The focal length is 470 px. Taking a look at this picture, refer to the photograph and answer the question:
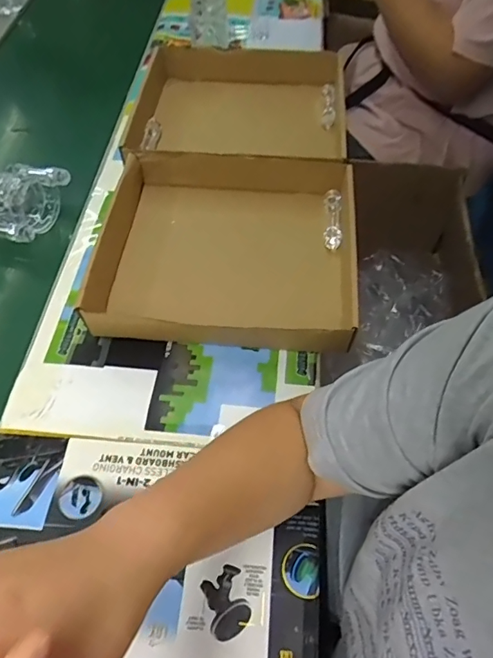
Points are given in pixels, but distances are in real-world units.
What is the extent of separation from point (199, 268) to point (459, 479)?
503 mm

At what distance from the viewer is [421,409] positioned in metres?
0.29

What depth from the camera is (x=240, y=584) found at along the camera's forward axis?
41.1 cm

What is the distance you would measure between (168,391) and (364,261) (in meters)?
0.62

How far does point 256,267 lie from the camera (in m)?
0.68

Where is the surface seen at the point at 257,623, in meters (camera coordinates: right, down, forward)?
(0.009, 0.249, 0.395)

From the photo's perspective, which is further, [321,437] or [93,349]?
[93,349]

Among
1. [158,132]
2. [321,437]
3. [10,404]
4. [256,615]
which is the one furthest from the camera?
[158,132]

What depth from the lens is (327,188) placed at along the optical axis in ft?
2.08

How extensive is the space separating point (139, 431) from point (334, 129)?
540mm

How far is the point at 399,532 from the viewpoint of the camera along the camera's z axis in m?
0.33

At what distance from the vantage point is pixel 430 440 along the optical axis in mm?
289

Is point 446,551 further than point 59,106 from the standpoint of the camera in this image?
No

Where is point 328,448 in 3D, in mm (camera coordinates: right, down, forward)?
(61, 89, 348)

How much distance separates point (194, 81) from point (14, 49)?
18.14 inches

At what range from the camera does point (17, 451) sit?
0.48 m

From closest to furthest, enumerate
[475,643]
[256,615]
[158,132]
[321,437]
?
[475,643], [321,437], [256,615], [158,132]

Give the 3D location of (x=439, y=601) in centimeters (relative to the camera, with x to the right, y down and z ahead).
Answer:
(12.4, 17.5, 30.1)

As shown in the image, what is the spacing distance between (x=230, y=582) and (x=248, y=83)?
2.539 feet

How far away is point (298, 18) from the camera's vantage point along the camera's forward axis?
0.95 meters

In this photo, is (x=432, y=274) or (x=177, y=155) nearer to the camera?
(x=177, y=155)

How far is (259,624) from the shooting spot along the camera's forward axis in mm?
395

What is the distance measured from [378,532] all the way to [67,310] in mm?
425
